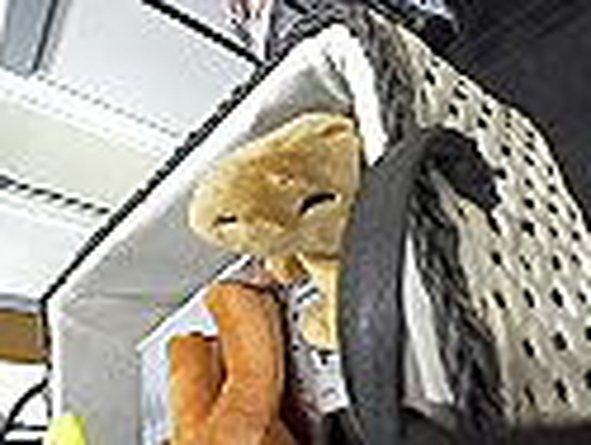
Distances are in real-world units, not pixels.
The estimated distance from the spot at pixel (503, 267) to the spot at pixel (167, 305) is 32.4 cm.
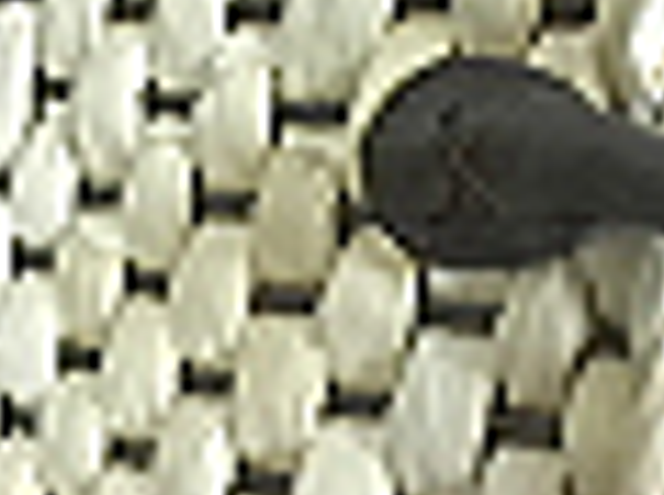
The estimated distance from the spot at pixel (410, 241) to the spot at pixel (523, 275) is 1.7 cm.
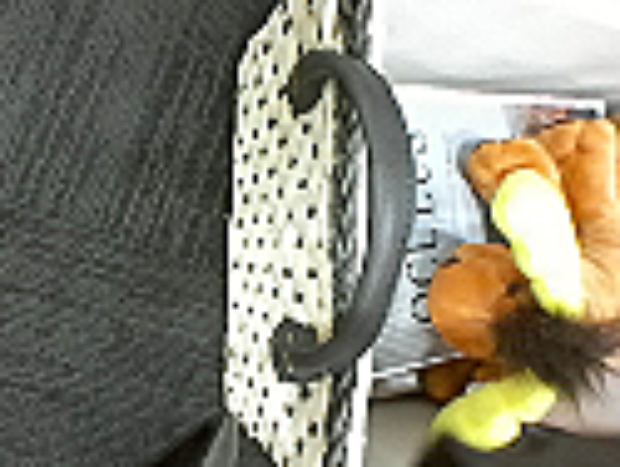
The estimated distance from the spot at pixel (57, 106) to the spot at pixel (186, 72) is 9.1 cm.
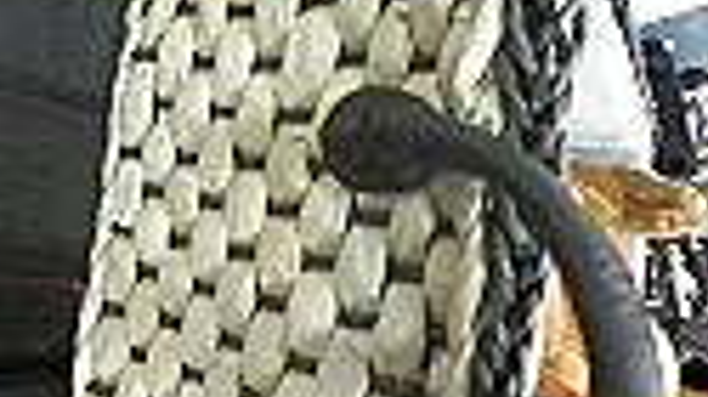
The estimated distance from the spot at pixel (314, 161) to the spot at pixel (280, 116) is 2.0 cm.
